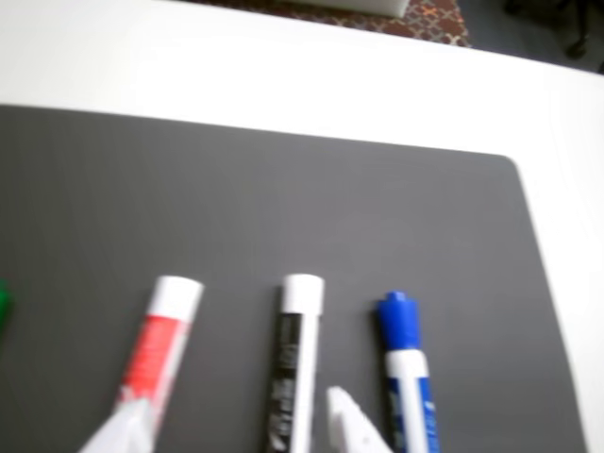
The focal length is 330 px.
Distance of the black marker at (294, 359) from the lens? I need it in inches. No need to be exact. 6 in.
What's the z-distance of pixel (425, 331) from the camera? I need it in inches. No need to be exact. 7 in.
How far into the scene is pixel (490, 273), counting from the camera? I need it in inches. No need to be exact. 8 in.
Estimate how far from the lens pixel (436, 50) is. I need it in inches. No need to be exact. 11 in.
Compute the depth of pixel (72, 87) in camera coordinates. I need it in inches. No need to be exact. 8 in.
